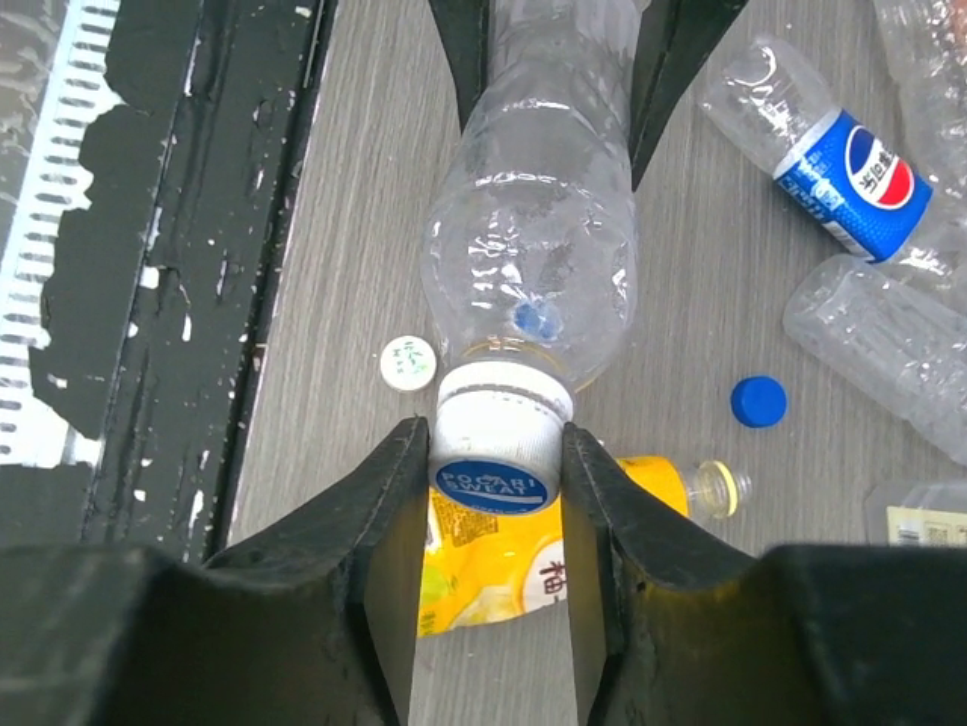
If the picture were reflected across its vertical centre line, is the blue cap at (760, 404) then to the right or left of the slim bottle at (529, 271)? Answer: left
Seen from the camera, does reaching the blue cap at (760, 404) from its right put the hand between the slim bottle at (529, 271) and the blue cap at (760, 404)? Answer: no
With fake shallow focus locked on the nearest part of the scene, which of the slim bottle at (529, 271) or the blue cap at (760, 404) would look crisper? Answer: the slim bottle
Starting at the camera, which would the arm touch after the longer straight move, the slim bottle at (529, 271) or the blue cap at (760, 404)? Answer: the blue cap
